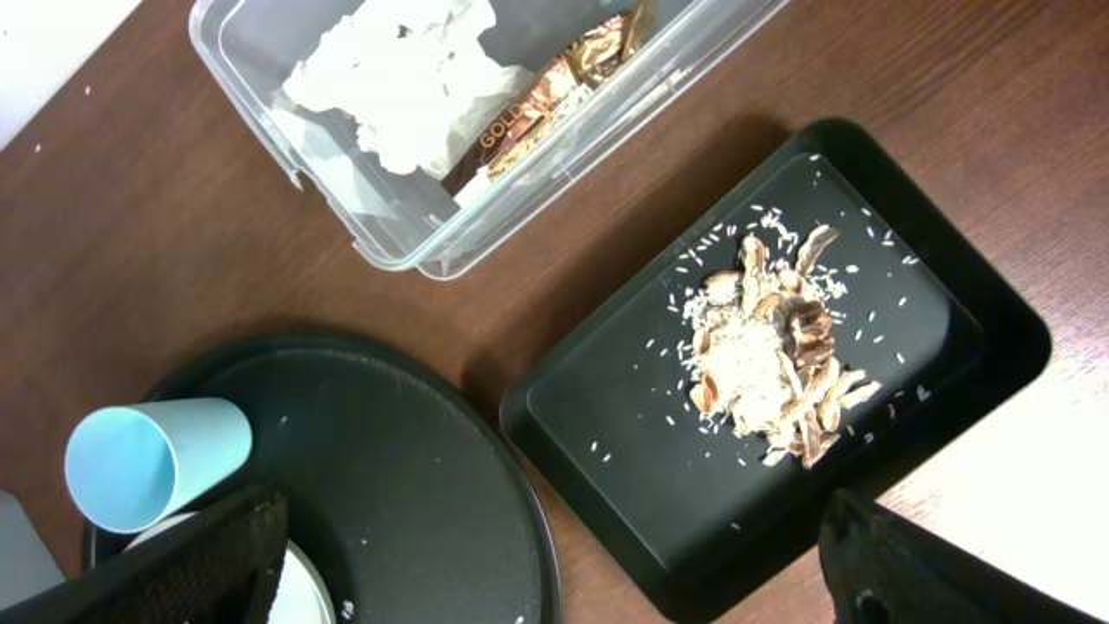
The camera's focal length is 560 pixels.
Is the blue cup narrower than 30 millimeters or not? (yes/no)
no
What horizontal direction, left or right, takes the black rectangular tray at pixel (702, 519) to the blue cup in this picture?
left
For the blue cup at pixel (151, 451) to reach the location of the shallow black tray at pixel (418, 526), what distances along the camera's left/right, up/down and forward/back are needed? [millimeters]
right: 172 millimeters; down: 59 millimeters; forward: 26 millimeters
